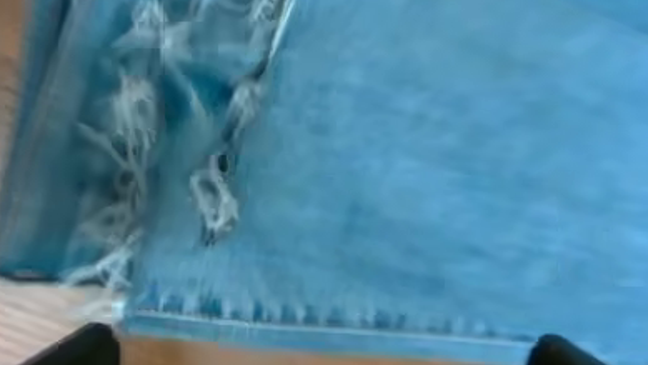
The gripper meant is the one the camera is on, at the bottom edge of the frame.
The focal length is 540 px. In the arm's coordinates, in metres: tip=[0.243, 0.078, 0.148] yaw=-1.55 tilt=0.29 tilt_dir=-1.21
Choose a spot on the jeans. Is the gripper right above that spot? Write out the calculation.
Jeans: pixel (403, 135)
Where the gripper would land: (236, 136)
Gap right in the image ~ 0.073 m
Gap up in the image ~ -0.006 m
Image right, in the arm's axes = (cos(yaw), sin(yaw)) = (cos(-1.55), sin(-1.55)) = (0.021, -1.000)
Image up, in the arm's axes = (-sin(yaw), cos(yaw)) = (1.000, 0.021)
Move = gap right * image right + gap up * image up = 0.073 * (0.021, -1.000) + (-0.006) * (1.000, 0.021) = (-0.004, -0.073) m
Target = tip + move = (0.243, 0.078) + (-0.004, -0.073) = (0.239, 0.005) m
Length of the move = sqrt((-0.004)**2 + (-0.073)**2) = 0.073 m
Lined up (within 0.02 m)? 0.073 >= 0.02, so no
